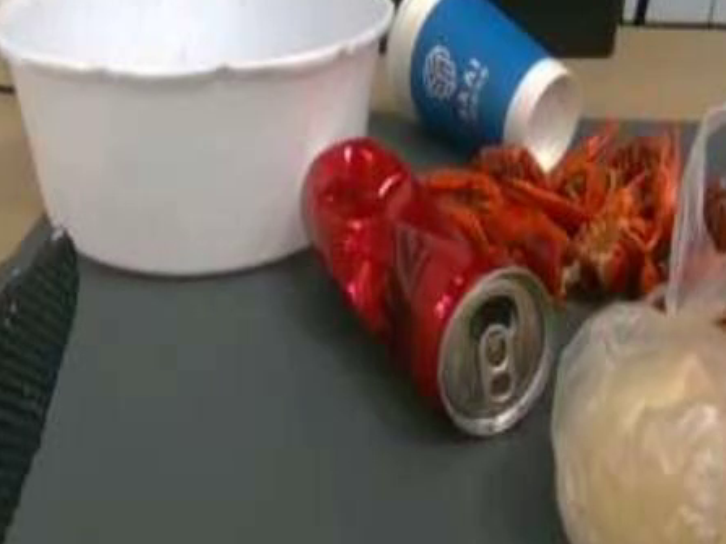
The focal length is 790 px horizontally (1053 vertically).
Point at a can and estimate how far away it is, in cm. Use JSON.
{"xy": [460, 317], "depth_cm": 29.4}
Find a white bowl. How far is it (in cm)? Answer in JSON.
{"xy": [184, 86], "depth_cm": 35.9}
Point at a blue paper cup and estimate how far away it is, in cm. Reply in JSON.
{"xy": [476, 78], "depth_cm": 50.7}
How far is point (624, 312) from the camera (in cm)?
27.1
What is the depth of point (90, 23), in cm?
52.2
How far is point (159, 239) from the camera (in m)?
0.396
